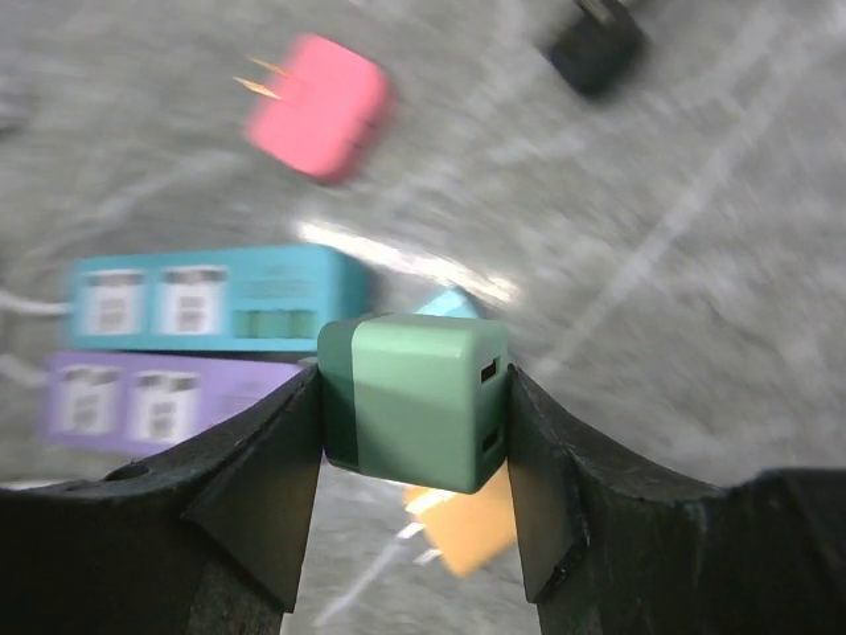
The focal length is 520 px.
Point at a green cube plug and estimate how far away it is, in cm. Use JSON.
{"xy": [413, 382], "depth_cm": 12.2}
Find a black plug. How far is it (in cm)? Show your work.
Position in the image: (598, 46)
Edges: (570, 25), (627, 68)
Size in the image = sqrt((627 - 570)^2 + (68 - 25)^2) = 71 px
Real size ≈ 3.0 cm
Depth = focal length * real size / size in the image = 520 * 3.0 / 71 = 22.0 cm
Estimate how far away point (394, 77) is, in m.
0.268
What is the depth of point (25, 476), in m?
0.309
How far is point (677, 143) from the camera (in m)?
0.224
